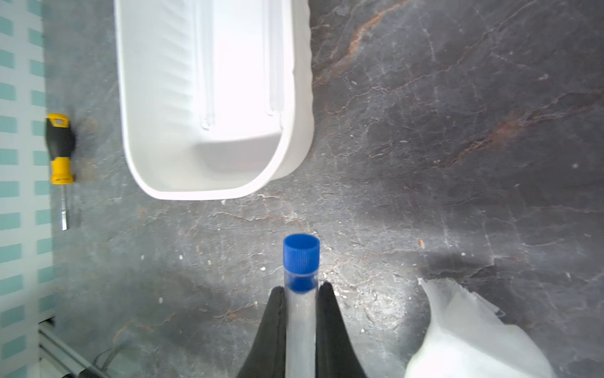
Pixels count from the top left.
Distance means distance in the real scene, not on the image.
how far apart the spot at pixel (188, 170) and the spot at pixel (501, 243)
245mm

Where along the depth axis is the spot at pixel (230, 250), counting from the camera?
223mm

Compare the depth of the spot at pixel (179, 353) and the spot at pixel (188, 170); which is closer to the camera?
the spot at pixel (188, 170)

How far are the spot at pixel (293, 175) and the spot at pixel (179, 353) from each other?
259mm

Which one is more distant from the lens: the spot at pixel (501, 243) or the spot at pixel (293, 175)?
the spot at pixel (293, 175)

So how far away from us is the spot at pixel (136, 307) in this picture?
299mm

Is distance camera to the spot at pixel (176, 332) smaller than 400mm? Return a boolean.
true

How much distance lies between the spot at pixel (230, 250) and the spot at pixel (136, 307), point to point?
200mm

